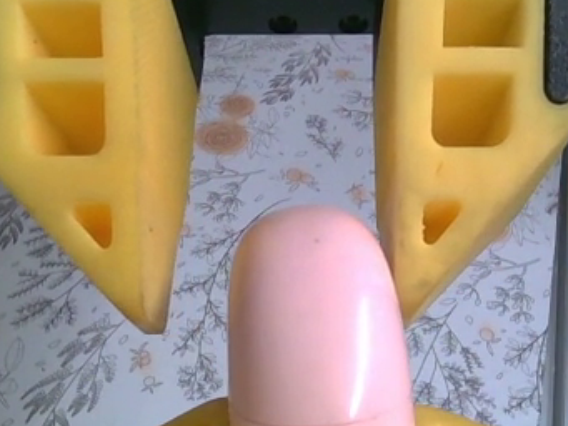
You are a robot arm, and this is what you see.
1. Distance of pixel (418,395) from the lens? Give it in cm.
About 36.1 centimeters
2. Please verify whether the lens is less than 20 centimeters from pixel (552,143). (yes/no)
Yes
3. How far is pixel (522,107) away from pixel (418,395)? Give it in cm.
About 30.4 centimeters
